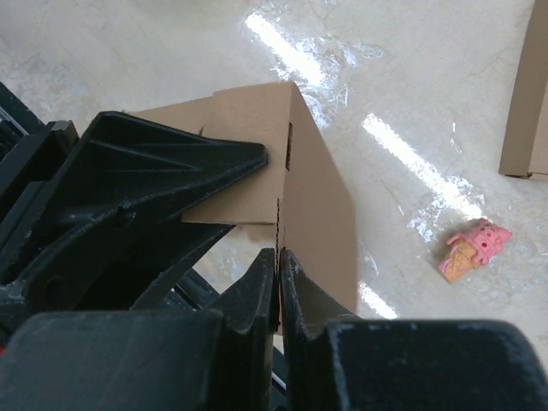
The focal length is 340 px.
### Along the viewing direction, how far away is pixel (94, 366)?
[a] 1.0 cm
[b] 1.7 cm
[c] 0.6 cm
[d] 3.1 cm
d

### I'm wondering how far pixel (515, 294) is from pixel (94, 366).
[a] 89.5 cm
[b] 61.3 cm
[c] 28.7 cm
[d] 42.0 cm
d

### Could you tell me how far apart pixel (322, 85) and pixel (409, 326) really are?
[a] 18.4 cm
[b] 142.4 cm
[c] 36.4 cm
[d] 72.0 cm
c

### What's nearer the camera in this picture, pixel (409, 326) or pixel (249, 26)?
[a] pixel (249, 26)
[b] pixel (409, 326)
b

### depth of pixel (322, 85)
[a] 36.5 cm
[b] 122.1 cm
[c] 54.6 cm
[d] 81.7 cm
a

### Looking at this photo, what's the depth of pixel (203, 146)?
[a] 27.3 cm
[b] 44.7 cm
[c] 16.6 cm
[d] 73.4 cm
c

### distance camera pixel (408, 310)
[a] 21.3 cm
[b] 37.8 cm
b

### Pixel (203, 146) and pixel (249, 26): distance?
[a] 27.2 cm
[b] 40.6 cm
a

